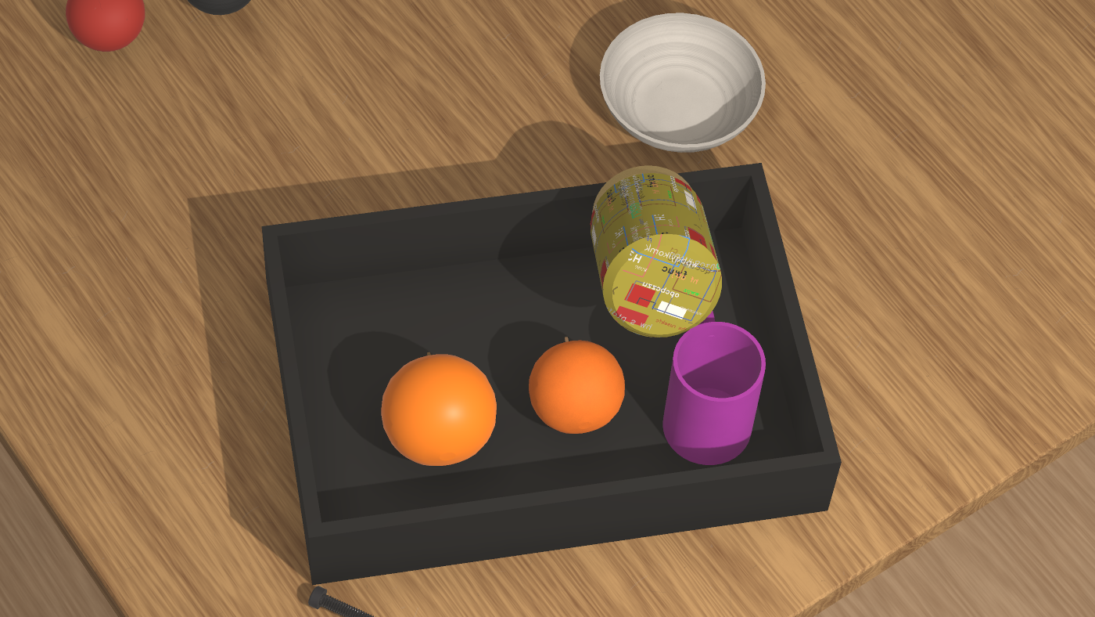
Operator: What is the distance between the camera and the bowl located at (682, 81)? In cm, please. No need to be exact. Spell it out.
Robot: Two hundred twenty centimetres.
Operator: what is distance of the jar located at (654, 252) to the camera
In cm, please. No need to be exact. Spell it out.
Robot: One hundred ninety-three centimetres.
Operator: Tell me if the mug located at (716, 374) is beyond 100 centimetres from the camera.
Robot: Yes.
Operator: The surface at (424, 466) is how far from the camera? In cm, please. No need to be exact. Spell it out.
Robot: Two hundred one centimetres.
